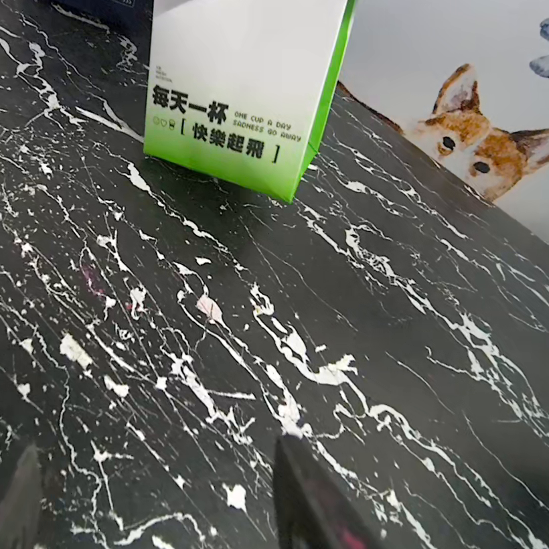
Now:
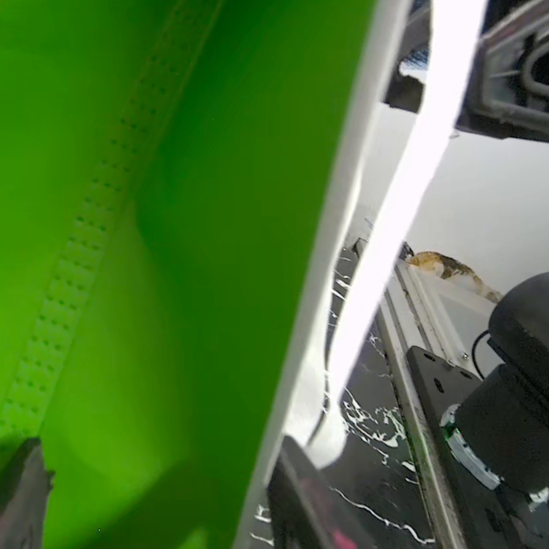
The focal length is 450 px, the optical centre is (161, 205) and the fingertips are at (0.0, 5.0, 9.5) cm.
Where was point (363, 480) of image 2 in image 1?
[526, 461]
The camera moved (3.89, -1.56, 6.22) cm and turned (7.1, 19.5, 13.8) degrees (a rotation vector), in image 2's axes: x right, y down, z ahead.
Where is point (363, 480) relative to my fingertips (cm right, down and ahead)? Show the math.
Same point in image 1: (526, 461)
Lens distortion: small
Without the rotation = (526, 461) rotated by (-7.1, -19.5, -13.8) degrees = (381, 411)
Disparity in y = 411 - 480 = -69 px
Pixels from centre = 411 - 205 = 206 px
Depth = (focal length × move down - pixels from centre × move ahead) / disparity = (450 × (-1.56) - 206 × 6.22) / (-69) = (-702 - 1281.32) / (-69) = -1983.32 / (-69) = 28.7 cm
Right of the camera ≈ 13.0 cm
Down from the camera ≈ 16.5 cm
From the fingertips = (right, down, depth) - fingertips = (13.0, 16.5, 28.7) - (0.0, 5.0, 9.5) = (13.0, 11.5, 19.2) cm
Would the fingertips close on that exact spot? no
